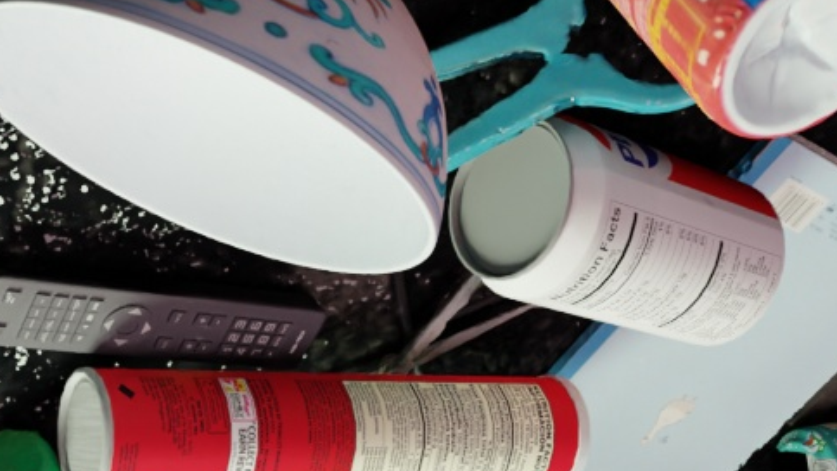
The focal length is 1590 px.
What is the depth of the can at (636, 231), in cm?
62.3
